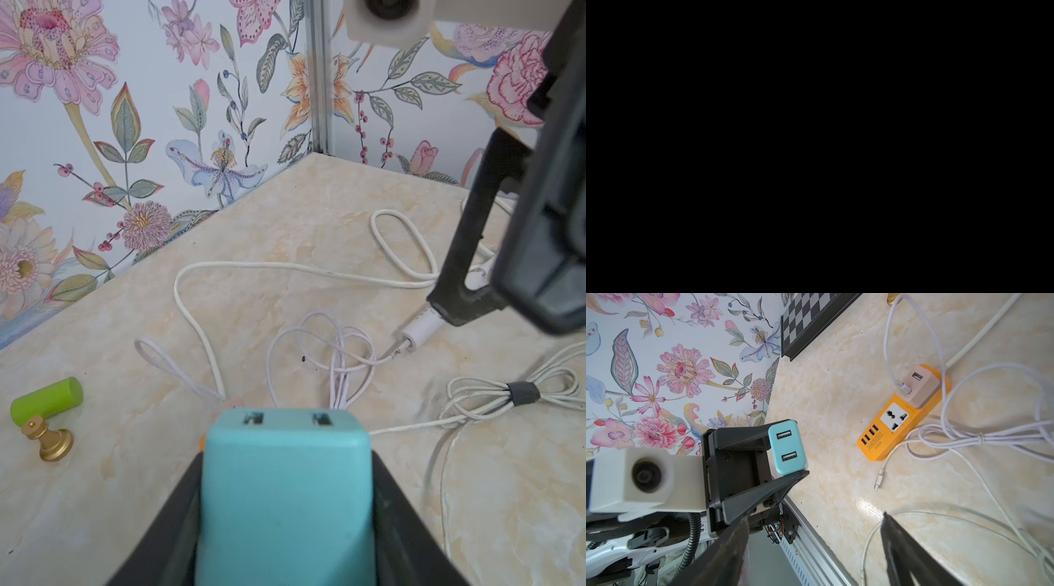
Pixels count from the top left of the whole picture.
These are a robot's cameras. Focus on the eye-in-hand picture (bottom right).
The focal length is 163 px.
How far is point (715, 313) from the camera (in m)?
0.547
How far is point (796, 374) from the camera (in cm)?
54.8
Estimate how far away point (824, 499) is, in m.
0.399
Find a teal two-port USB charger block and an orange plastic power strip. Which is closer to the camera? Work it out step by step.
Teal two-port USB charger block: pixel (787, 447), depth ≈ 12.6 cm
Orange plastic power strip: pixel (897, 425), depth ≈ 25.8 cm
Comparison: 12.6 < 25.8
Answer: teal two-port USB charger block
